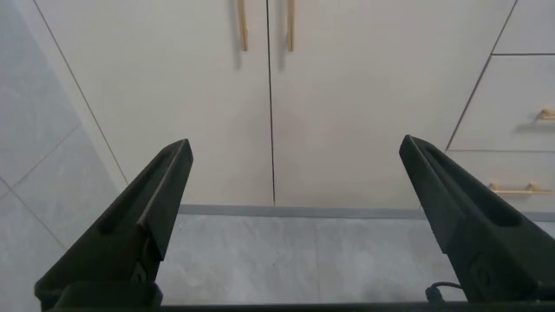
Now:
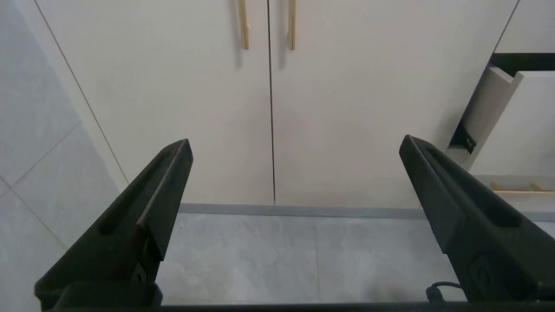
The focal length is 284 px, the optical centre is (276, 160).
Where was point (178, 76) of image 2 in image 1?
[177, 78]
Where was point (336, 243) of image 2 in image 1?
[336, 244]
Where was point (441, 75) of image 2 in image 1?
[440, 76]
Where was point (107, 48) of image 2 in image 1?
[106, 50]
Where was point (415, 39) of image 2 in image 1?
[414, 40]
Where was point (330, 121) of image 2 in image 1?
[330, 122]
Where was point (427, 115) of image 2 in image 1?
[426, 116]
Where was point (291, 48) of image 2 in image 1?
[290, 50]
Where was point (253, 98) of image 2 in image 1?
[253, 99]
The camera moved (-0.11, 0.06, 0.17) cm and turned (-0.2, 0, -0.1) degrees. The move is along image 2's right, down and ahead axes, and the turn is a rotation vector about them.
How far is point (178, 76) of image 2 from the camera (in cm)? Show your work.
Match in image 1: (177, 78)
Lens distortion: small
Without the rotation = (177, 78) rotated by (0.2, 0, 0.1) degrees = (177, 77)
Shift in x = 177 - 178 = -1 px, too small to triangulate
Estimated depth ≈ 55.3 cm
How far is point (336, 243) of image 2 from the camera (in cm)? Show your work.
Match in image 1: (336, 244)
Lens distortion: small
Without the rotation = (336, 244) rotated by (0.2, 0, 0.1) degrees = (336, 243)
Shift in x = 336 - 336 = 0 px, too small to triangulate
Estimated depth ≈ 81.3 cm
